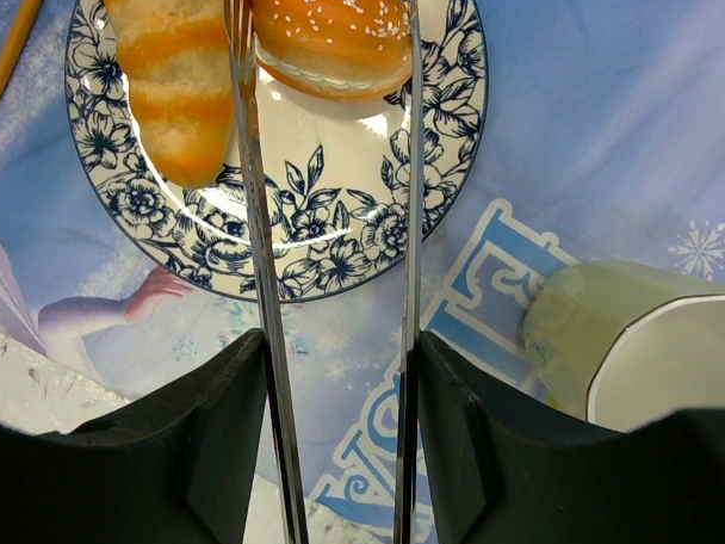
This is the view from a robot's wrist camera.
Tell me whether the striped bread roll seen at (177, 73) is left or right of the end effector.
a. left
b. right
a

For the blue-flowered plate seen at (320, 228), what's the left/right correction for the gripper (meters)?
left 0.011 m

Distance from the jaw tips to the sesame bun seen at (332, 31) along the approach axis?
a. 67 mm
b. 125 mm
b

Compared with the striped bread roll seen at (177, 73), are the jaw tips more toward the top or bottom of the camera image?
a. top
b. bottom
b

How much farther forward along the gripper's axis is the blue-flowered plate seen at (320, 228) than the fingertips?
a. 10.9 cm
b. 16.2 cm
a

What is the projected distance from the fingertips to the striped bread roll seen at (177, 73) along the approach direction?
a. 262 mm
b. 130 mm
b

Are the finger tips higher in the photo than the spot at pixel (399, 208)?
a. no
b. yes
a

